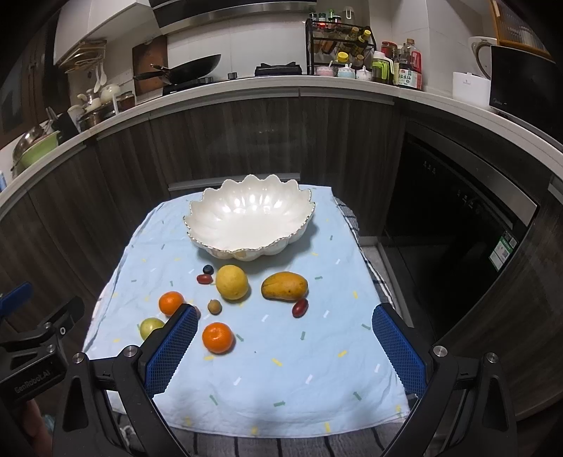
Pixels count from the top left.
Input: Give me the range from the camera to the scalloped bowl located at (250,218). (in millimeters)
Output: 524 millimeters.
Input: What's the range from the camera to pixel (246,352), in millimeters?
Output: 281 millimeters.
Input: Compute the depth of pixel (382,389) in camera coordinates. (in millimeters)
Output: 223 millimeters.
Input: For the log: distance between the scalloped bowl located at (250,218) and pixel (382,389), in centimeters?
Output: 45.3 centimeters.
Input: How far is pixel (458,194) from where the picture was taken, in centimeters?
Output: 42.3 centimeters.
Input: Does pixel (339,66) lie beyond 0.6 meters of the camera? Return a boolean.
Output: True
